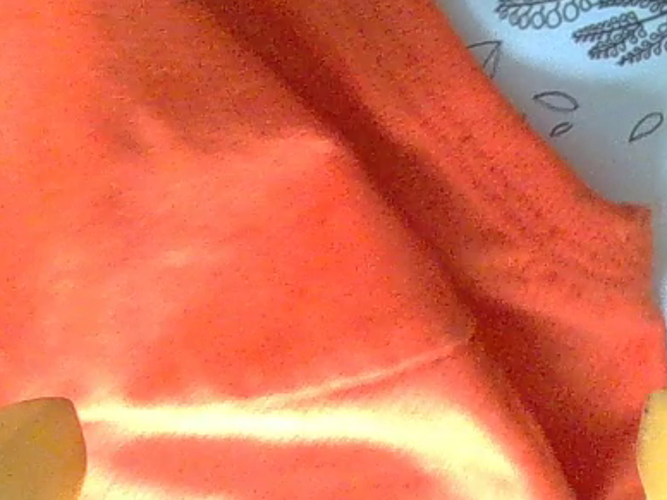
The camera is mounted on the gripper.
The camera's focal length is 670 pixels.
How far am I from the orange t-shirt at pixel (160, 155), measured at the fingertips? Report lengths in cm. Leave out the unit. 5.5
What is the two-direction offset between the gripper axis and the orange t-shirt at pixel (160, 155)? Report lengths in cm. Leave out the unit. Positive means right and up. [-3.4, 2.7]
